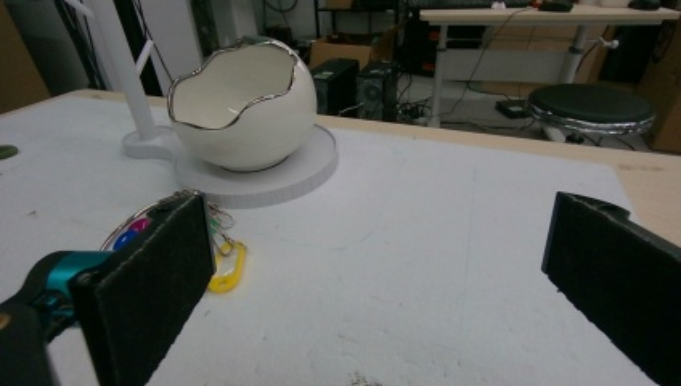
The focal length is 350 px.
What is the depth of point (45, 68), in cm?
177.9
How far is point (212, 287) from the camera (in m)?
0.230
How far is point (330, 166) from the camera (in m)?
0.342
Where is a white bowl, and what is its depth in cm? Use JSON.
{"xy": [264, 86], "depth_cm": 35.6}
